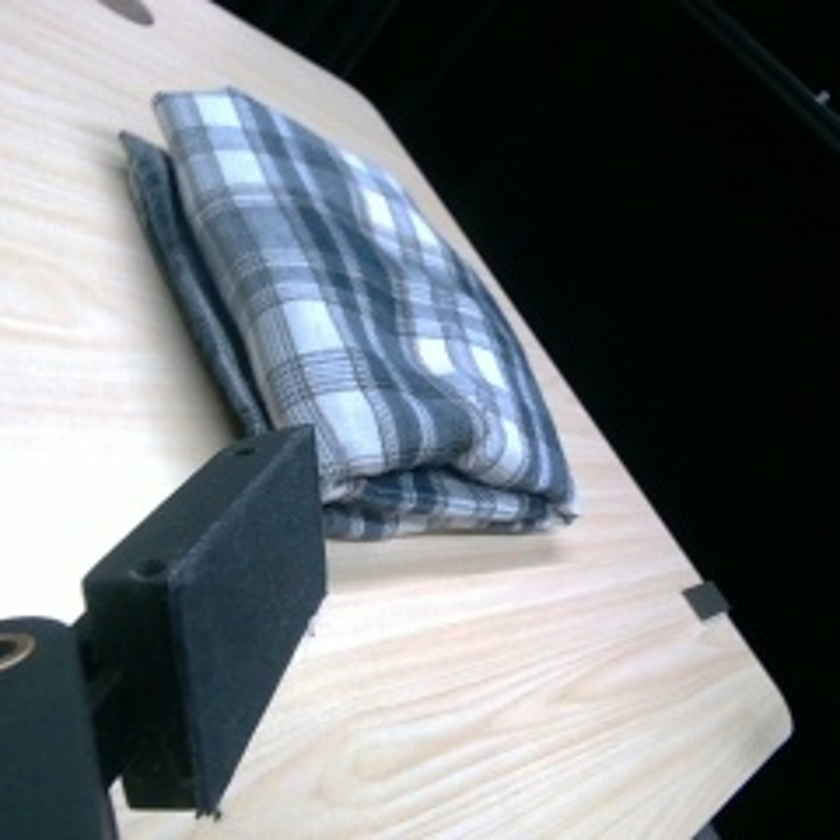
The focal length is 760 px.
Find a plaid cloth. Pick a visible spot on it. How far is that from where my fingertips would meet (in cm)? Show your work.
Where the fingertips would meet: pixel (600, 470), depth ≈ 11.4 cm
Plaid cloth: pixel (351, 306), depth ≈ 27.2 cm
Forward = object depth - fingertip depth = 27.2 - 11.4 = 15.8 cm
Right of the fingertips ≈ -7.5 cm
Down from the fingertips ≈ -4.8 cm
Straight-line distance = √(forward² + right² + down²) = √(15.8² + (-7.5)² + (-4.8)²) = 18.1 cm
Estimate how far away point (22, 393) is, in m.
0.21
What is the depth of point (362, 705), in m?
0.22
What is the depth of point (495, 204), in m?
1.64
